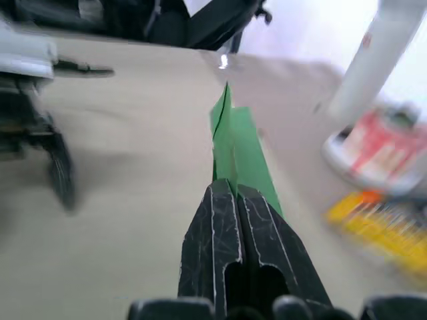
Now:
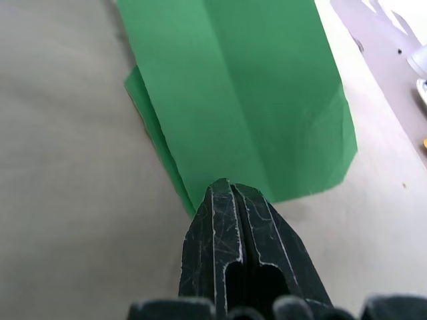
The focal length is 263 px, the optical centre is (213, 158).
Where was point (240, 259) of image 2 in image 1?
on the gripper
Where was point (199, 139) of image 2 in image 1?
out of view
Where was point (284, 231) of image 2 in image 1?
on the gripper
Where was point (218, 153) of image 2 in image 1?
out of view
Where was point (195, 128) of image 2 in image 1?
out of view
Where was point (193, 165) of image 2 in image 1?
out of view
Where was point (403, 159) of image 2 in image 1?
hidden
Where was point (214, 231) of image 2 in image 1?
on the gripper
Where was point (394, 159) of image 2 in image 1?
hidden
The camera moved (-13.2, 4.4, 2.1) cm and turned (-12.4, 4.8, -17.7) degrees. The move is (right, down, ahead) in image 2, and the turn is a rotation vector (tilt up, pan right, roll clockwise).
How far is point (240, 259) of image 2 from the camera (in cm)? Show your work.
Match in image 1: it moves with the camera, so can't triangulate
Estimated depth ≈ 5.9 cm
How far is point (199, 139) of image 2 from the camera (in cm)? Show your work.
Match in image 1: out of view, so can't triangulate
Estimated depth ≈ 10.9 cm
